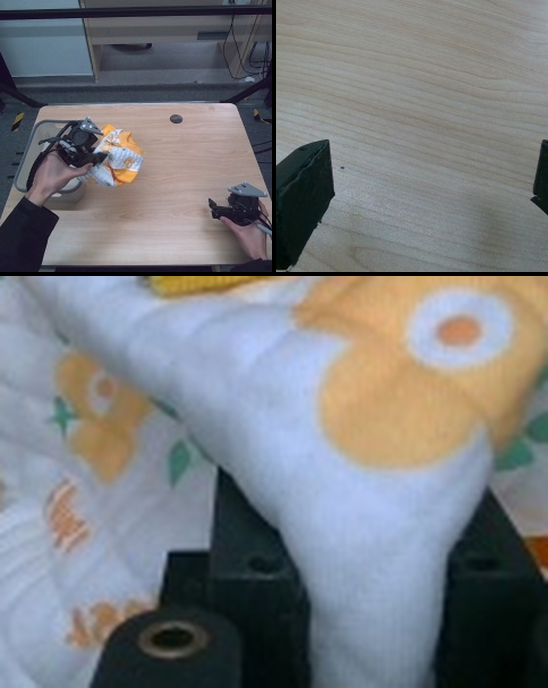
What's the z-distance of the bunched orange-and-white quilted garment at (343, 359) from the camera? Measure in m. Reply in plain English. 0.08 m, roughly.
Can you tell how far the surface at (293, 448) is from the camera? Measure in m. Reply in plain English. The surface at (293, 448) sits about 0.08 m away.
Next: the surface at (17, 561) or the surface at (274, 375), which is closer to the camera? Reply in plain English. Should be the surface at (274, 375).
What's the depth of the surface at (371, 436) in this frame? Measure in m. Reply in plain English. Depth: 0.08 m.
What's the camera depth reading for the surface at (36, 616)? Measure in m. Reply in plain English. The camera is 0.12 m from the surface at (36, 616).
